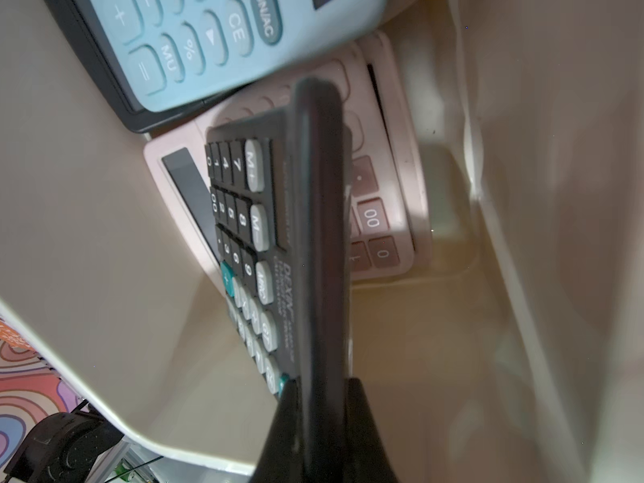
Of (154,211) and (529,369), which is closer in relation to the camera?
(529,369)

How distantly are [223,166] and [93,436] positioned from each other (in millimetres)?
458

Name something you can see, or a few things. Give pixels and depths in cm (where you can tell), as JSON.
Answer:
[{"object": "black calculator", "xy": [247, 234]}, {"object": "pink calculator", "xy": [376, 218], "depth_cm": 12.7}, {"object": "blue calculator", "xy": [189, 45], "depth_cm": 11.7}]

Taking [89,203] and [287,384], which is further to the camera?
[89,203]

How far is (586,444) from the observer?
0.092 m

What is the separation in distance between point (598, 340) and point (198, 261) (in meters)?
0.209

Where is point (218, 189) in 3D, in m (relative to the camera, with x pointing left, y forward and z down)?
(0.049, 0.130, -0.023)

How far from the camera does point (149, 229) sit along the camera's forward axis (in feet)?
0.548

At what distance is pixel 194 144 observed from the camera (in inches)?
6.11

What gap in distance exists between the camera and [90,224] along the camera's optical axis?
139mm

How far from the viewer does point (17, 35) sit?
12.7 cm

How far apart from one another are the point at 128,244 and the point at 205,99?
0.086 metres

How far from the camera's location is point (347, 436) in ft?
0.212

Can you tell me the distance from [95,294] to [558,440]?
20.7 cm

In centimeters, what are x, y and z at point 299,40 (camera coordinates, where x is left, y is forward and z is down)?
(0.8, 9.9, -6.9)

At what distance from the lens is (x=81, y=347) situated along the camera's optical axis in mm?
129

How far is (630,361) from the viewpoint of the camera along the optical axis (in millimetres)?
78

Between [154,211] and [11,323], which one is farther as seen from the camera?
[154,211]
